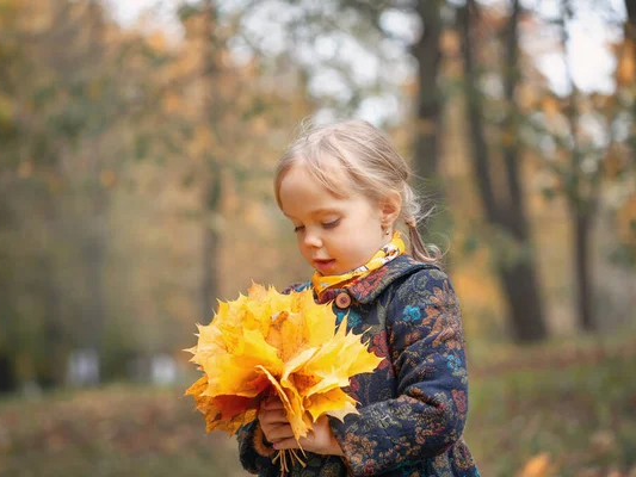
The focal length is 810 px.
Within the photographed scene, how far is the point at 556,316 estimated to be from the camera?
113 ft

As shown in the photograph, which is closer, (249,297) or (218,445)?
(249,297)

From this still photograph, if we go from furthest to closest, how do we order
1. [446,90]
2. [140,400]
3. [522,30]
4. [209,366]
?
[522,30] > [140,400] > [446,90] > [209,366]

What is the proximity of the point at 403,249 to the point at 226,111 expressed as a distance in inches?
279

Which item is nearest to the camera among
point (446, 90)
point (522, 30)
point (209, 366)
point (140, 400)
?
point (209, 366)

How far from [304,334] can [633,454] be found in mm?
4006

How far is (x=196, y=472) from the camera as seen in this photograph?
7.16m

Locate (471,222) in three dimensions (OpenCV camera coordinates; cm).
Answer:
(169, -18, 891)

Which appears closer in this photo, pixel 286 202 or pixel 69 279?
pixel 286 202

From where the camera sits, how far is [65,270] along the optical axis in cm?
2058

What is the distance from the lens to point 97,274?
21604 mm

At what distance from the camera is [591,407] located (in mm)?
6908

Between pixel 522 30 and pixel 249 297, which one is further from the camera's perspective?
pixel 522 30

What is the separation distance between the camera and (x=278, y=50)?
857 centimetres

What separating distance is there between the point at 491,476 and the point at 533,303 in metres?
8.77

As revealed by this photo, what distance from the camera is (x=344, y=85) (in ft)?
29.6

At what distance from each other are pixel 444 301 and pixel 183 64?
8538 millimetres

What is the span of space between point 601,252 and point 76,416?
17.6m

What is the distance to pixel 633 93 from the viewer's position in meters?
5.64

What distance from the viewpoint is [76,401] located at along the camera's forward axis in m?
13.3

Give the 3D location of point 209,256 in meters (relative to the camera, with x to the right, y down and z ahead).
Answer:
(-2.20, 0.38, 16.49)

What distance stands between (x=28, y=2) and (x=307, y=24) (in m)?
7.30

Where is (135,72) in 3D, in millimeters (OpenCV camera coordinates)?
(-1959, -1787, 8730)
